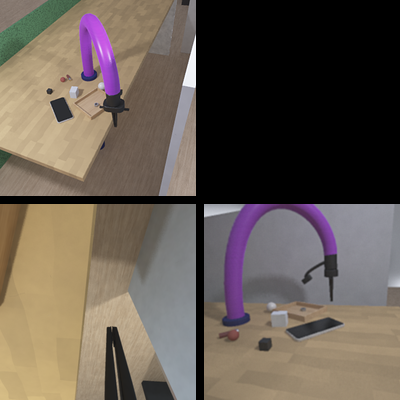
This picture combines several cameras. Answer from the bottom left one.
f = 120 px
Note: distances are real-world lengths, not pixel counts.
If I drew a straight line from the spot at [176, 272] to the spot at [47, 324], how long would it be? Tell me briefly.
Close to 41.2cm.
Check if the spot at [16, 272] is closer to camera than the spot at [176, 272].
Yes
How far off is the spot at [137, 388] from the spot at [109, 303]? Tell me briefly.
144.7cm
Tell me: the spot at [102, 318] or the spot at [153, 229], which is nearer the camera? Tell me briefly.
The spot at [153, 229], I think.
